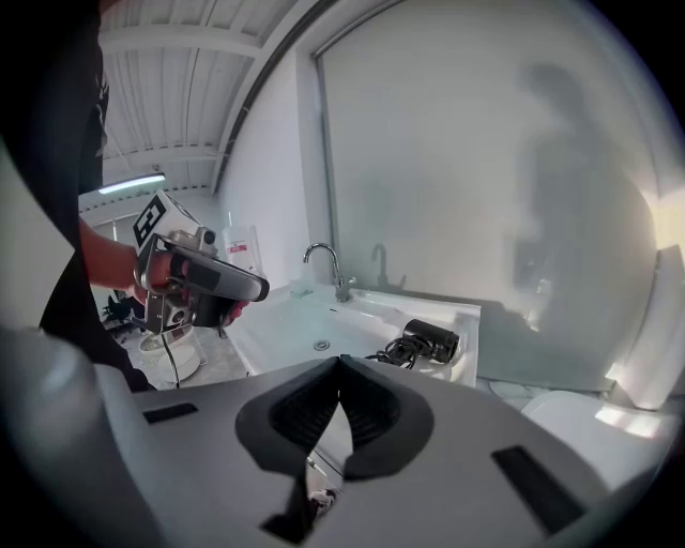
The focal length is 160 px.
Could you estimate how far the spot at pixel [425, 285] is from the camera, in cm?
Somewhere near 61.2 cm.
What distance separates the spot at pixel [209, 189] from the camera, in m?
Its depth is about 2.438 m.
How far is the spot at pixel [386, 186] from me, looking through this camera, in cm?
It's roughly 62.2 cm from the lens.
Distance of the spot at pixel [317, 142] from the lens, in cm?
I'd say 75.8 cm.
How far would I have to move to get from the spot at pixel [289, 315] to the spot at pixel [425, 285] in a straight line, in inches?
Best guess: 24.5 in.
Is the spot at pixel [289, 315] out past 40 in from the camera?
No.
